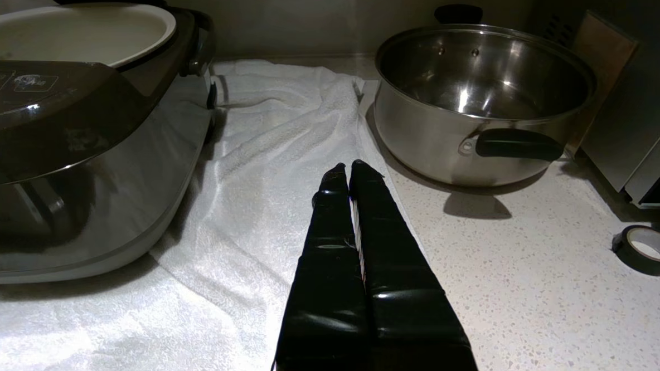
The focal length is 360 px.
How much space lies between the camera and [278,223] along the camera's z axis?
38.7 centimetres

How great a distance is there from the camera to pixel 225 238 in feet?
1.215

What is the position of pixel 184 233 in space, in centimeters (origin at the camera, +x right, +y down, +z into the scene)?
(-15.4, 5.1, 37.5)

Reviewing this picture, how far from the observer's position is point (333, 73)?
59.1 centimetres

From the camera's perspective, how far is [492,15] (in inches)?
22.75

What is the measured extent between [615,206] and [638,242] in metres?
0.056

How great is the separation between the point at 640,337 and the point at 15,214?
494 millimetres

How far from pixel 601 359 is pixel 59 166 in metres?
0.431

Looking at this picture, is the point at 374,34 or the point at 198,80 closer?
the point at 198,80

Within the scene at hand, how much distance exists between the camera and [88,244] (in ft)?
0.918

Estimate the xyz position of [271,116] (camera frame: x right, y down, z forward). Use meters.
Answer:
(-0.085, -0.100, 0.518)

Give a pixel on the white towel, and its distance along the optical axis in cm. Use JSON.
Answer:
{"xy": [277, 151], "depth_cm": 46.9}

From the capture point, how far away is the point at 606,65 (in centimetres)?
40.4

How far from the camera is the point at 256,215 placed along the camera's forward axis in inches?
15.50

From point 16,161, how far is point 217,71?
42.0 cm

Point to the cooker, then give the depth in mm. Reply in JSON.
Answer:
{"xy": [71, 156], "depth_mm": 231}

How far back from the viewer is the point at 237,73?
0.584m

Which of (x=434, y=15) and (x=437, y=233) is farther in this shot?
(x=434, y=15)

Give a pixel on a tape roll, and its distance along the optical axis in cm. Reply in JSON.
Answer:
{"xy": [646, 249], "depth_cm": 35.7}

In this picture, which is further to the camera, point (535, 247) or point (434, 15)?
point (434, 15)
